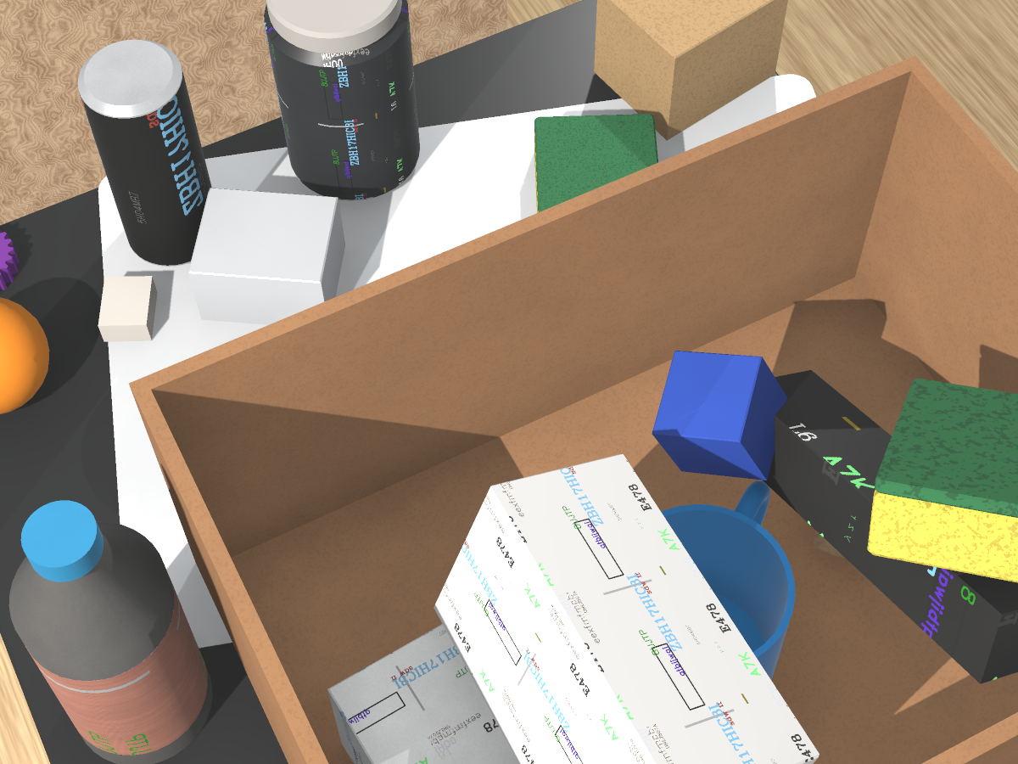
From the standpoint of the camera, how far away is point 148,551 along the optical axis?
28.48 inches

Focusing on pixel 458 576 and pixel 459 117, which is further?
pixel 459 117

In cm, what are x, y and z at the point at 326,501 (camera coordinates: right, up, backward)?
(-9.3, -6.0, -86.3)

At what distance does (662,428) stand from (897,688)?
6.99 inches

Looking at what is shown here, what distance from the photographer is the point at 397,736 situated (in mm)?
738

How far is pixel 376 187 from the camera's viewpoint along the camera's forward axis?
3.196 ft

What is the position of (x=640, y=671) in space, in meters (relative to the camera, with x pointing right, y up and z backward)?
(0.050, -0.110, -0.650)

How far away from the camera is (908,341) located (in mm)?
923

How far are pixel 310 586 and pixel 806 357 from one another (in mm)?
293

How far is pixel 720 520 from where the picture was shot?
30.81 inches

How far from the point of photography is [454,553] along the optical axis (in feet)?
2.83

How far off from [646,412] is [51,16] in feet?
1.98

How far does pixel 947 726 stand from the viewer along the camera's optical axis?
810mm

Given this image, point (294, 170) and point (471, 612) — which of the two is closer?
point (471, 612)

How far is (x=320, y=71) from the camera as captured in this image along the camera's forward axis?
89.0cm

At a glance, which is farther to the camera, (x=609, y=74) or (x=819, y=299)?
(x=609, y=74)

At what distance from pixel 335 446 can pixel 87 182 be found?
660mm

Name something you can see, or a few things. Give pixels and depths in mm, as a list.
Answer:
- can [148, 146]: 873 mm
- bottle [109, 635]: 701 mm
